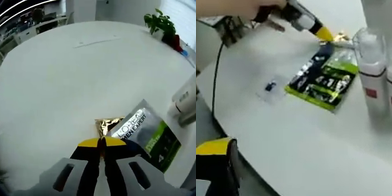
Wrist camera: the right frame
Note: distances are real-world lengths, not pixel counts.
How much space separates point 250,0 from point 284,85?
0.551 ft

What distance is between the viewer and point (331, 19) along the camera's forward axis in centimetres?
47.2

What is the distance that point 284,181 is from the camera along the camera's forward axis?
238 millimetres

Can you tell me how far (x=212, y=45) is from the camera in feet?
5.869

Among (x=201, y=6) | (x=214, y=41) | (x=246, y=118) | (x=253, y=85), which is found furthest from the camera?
(x=214, y=41)

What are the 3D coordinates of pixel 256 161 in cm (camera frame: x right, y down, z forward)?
(-6.1, 9.8, 27.7)

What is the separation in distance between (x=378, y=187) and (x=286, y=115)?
181mm

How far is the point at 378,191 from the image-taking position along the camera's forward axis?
0.591 ft

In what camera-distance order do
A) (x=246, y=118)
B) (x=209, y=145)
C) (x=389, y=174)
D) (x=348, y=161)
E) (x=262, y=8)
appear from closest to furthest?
(x=209, y=145) → (x=389, y=174) → (x=348, y=161) → (x=262, y=8) → (x=246, y=118)

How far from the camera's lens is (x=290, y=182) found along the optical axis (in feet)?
0.765

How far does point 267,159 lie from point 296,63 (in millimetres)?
214

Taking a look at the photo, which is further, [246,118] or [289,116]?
[246,118]

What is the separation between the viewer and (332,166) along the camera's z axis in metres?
0.225

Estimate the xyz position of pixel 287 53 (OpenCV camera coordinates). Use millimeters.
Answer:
(-16, -104, 440)

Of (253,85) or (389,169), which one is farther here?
(253,85)

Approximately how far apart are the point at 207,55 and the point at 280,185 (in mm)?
1876

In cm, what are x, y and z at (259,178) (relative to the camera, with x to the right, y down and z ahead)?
(-5.9, 12.7, 27.9)

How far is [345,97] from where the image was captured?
28.5 cm

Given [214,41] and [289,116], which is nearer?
[289,116]

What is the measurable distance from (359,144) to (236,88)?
29.9 cm

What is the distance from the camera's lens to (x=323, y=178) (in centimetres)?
22.0

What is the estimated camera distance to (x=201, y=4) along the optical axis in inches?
10.13

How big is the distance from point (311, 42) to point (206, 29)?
1.649 meters
